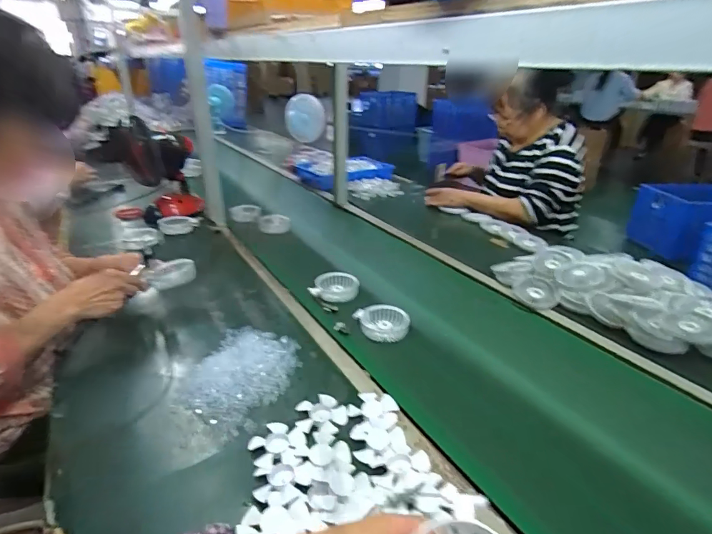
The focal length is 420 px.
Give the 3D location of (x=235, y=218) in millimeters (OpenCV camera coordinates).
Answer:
(-411, -167, 1429)

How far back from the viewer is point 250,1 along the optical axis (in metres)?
0.849

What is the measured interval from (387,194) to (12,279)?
51.17 inches

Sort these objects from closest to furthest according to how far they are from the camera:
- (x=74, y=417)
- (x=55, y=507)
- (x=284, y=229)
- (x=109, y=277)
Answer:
(x=55, y=507) < (x=74, y=417) < (x=109, y=277) < (x=284, y=229)

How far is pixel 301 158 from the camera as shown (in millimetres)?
2254

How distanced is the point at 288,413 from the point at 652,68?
56.7 cm

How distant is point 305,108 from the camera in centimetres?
231.6

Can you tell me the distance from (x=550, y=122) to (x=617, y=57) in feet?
4.324

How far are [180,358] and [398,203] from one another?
1.123 meters

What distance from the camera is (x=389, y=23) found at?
46.5cm

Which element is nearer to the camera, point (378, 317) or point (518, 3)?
point (518, 3)

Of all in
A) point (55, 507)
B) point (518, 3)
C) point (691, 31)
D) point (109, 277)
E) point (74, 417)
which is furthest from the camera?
point (109, 277)

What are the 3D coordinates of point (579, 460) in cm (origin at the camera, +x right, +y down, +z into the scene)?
(30.2, 26.2, 56.8)

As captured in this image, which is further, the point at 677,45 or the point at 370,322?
the point at 370,322

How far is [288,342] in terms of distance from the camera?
76.4 cm

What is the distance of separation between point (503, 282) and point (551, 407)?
0.398m

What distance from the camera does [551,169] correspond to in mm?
1400

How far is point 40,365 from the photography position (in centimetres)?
75.0

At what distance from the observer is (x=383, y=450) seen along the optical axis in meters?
0.554

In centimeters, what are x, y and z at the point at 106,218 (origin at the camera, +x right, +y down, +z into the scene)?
(-85.8, -16.9, 144.4)

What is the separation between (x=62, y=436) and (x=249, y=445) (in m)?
0.278

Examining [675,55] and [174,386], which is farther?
[174,386]

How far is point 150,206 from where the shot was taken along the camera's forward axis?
1.436 meters
